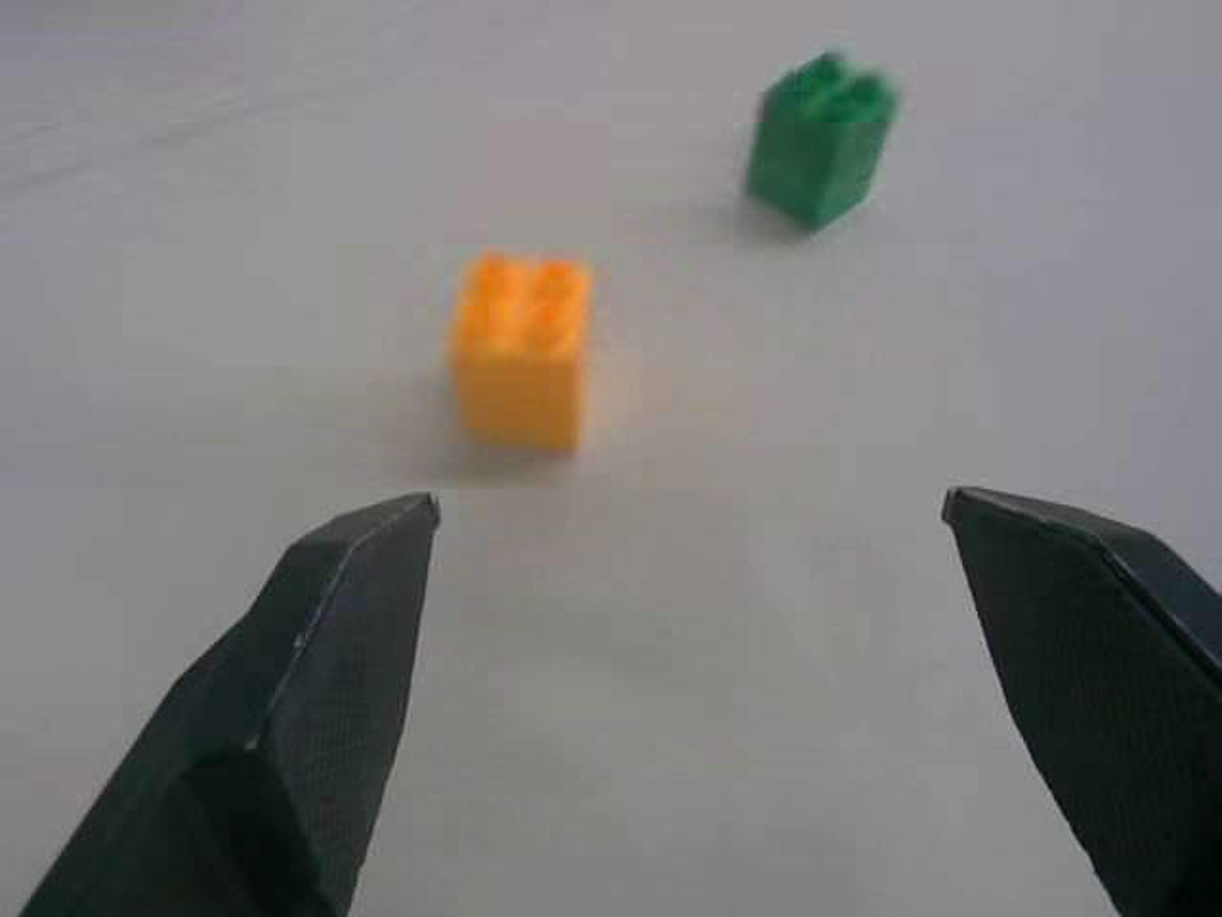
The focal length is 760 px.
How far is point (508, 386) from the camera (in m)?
0.169
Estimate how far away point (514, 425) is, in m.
0.179
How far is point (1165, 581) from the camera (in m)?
0.066
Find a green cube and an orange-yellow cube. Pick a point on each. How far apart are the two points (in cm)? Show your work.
Green cube: at (821, 138), depth ≈ 20.9 cm
Orange-yellow cube: at (520, 348), depth ≈ 16.0 cm
Difference across the image ≈ 10.3 cm
Depth difference = 20.9 - 16.0 = 4.9 cm
Total distance = √(difference across the image² + depth difference²) = √(10.3² + 4.9²) = 11.4 cm
